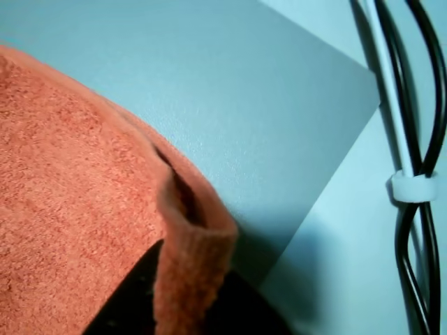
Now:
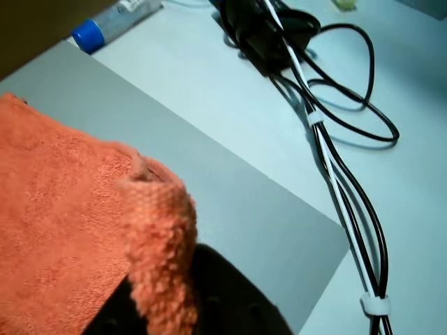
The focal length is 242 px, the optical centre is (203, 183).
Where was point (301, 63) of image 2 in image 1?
out of view
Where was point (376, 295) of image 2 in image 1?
[416, 174]
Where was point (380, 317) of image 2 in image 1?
[417, 206]
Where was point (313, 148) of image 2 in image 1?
out of view
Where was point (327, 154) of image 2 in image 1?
out of view
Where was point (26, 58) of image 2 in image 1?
out of view
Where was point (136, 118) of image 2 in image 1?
out of view
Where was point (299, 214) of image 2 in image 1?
[300, 59]
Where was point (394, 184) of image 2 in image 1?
out of view
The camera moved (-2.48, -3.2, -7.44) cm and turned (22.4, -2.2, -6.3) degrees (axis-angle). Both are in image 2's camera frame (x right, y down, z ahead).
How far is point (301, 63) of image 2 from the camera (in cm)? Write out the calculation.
In image 1: out of view, so can't triangulate
Depth by eye ≈ 28.5 cm
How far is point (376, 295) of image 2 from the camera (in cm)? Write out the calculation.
In image 1: (416, 174)
Lens distortion: small
Without the rotation = (416, 174) rotated by (-22.4, 2.2, 6.3) degrees = (447, 302)
Shift in x = 447 − 376 = 71 px
Pixels from centre = 447 − 203 = 244 px
Depth = (focal length × move right − pixels from centre × move ahead) / shift = (242 × (-2.48) − 244 × (-7.44)) / 71 = (-600.16 − (-1815.36)) / 71 = 1215.2 / 71 = 17.1 cm
